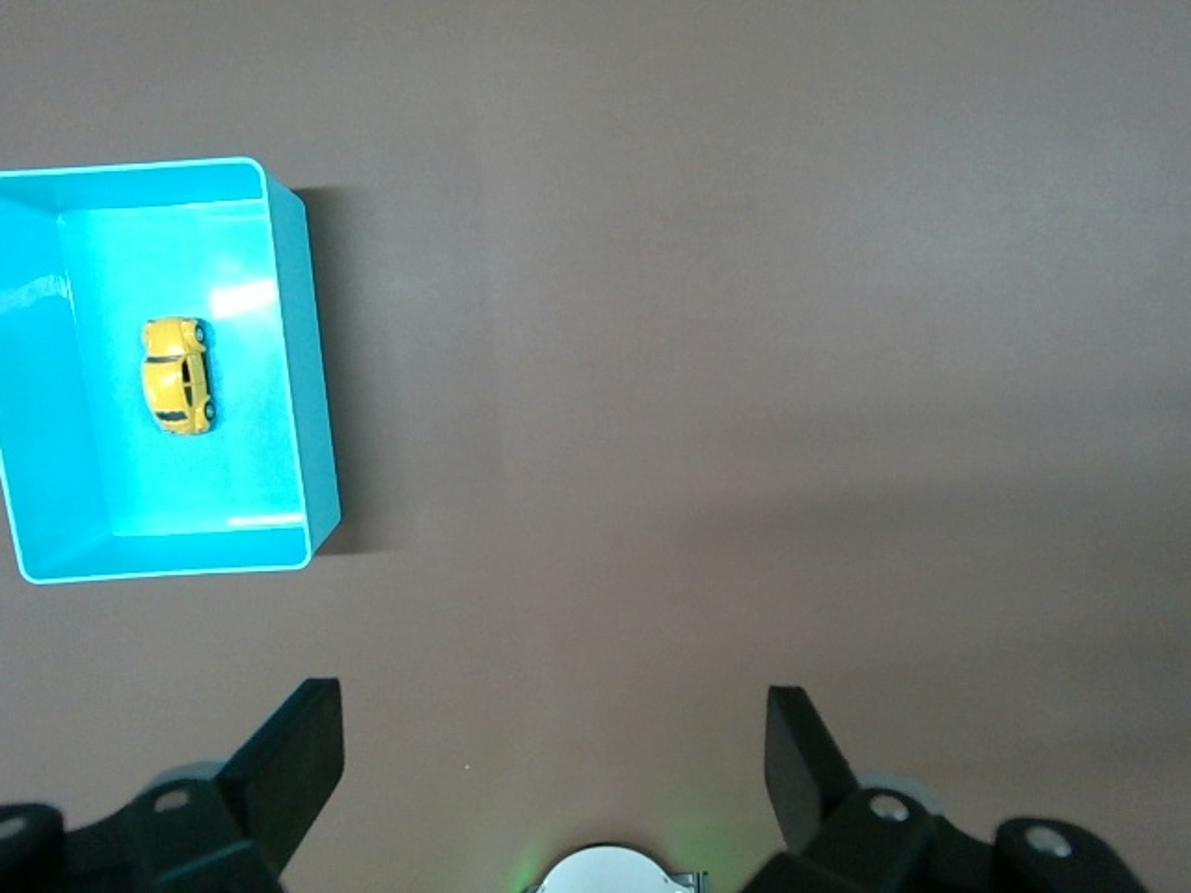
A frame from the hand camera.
- the car at (175, 374) length: 0.101m.
- the car at (175, 374) depth estimate: 0.622m.
